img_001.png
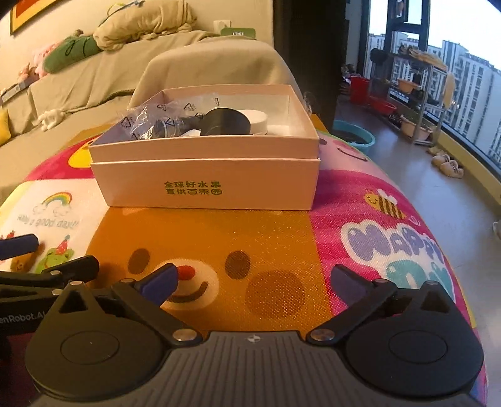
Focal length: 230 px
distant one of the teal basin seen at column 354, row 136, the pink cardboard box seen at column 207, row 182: teal basin
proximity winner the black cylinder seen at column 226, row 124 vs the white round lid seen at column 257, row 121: black cylinder
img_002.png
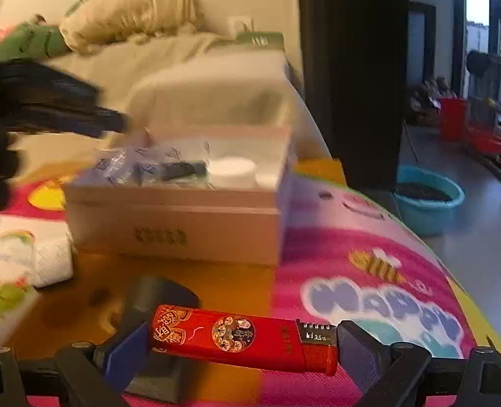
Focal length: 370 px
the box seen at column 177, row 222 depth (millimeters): 298
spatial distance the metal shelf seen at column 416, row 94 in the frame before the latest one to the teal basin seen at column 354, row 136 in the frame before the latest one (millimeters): 917
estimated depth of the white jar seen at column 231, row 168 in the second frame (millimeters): 402
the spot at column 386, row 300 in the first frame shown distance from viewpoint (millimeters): 71
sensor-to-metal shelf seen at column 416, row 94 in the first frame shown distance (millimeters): 1462
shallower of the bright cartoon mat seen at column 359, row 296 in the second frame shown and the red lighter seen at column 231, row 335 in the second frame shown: red lighter
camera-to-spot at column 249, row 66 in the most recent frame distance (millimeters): 615
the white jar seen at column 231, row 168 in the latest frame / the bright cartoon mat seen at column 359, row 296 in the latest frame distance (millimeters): 204
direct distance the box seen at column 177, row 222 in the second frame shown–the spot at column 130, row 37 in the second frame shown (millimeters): 1066
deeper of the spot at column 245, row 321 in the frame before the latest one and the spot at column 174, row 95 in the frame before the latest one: spot at column 174, row 95 in the frame before the latest one
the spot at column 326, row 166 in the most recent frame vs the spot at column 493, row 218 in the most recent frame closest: spot at column 326, row 166 in the most recent frame
